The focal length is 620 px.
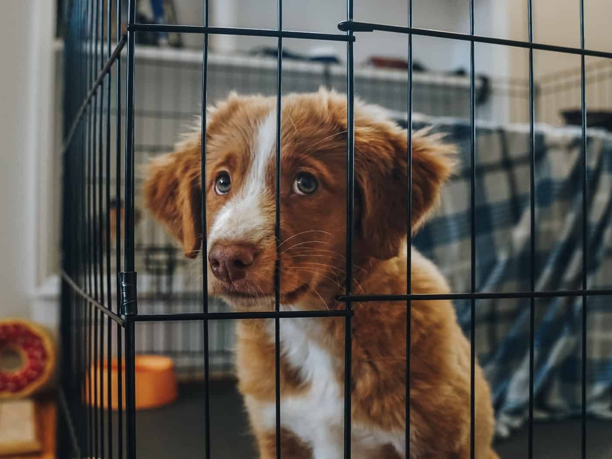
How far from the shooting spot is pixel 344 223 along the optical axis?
85 centimetres

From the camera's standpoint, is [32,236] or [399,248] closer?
[399,248]

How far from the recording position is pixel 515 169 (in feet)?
6.17

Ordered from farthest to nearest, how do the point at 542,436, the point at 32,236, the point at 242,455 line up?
the point at 32,236 > the point at 542,436 > the point at 242,455

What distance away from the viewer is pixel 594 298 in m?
1.90

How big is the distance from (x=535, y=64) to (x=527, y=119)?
35 centimetres

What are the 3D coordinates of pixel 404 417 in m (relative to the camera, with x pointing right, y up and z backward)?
(0.14, -0.26, -0.84)

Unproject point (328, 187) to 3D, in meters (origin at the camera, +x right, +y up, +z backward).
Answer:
(0.03, 0.06, -0.84)

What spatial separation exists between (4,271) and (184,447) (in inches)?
45.7

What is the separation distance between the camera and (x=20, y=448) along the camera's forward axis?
5.29ft

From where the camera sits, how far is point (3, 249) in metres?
2.23

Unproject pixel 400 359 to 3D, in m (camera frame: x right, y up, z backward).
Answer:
(0.13, -0.18, -0.86)

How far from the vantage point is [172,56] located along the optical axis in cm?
233

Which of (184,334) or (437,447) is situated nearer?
(437,447)

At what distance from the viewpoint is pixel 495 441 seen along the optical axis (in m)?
1.55

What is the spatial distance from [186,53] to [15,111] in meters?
0.65

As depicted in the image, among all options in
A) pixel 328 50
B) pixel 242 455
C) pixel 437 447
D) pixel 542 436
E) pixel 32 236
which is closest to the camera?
pixel 437 447

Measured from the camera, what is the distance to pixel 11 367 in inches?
86.5

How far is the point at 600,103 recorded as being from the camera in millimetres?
3293

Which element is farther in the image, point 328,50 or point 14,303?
point 328,50

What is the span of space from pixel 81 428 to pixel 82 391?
12 cm

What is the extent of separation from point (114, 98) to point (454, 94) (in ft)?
5.39

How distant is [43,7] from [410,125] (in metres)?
1.94
